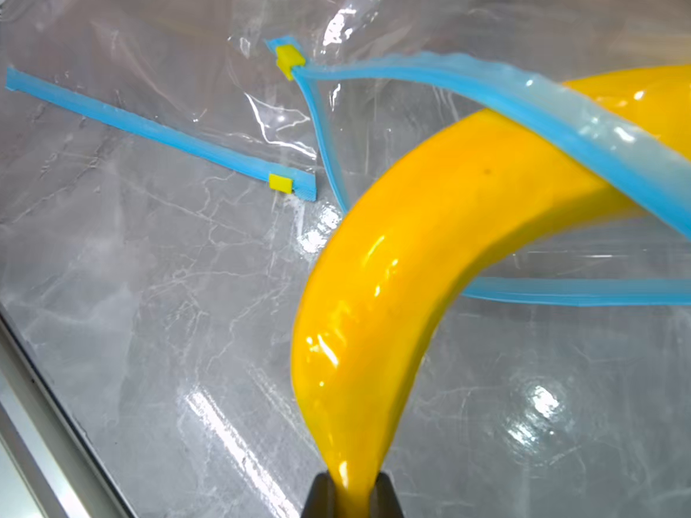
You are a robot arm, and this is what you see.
<question>How far from the camera would you say pixel (193, 233) is?
[A] 235 millimeters
[B] 110 millimeters
[C] 51 millimeters</question>
<answer>[A] 235 millimeters</answer>
<question>Answer this for the image: pixel (193, 333) closer to the camera than pixel (624, 511)?
[A] Yes
[B] No</question>
<answer>[B] No</answer>
<question>What's the z-distance of pixel (56, 258) from the camera?
[A] 658 millimeters
[B] 1071 millimeters
[C] 248 millimeters
[D] 404 millimeters</question>
<answer>[C] 248 millimeters</answer>
<question>Camera-to-pixel (455, 429) range?
[A] 82 millimeters
[B] 389 millimeters
[C] 37 millimeters
[D] 178 millimeters</question>
<answer>[D] 178 millimeters</answer>
<question>Guess how far pixel (598, 326) is from the lens.
[A] 75 millimeters
[B] 116 millimeters
[C] 180 millimeters</question>
<answer>[C] 180 millimeters</answer>
<question>Pixel (56, 258) from pixel (455, 429), distance?
[A] 412 millimeters
[B] 250 millimeters</question>
<answer>[B] 250 millimeters</answer>
<question>How far back from the lens is pixel (202, 473)?
[A] 194 millimeters
[B] 404 millimeters</question>
<answer>[A] 194 millimeters</answer>
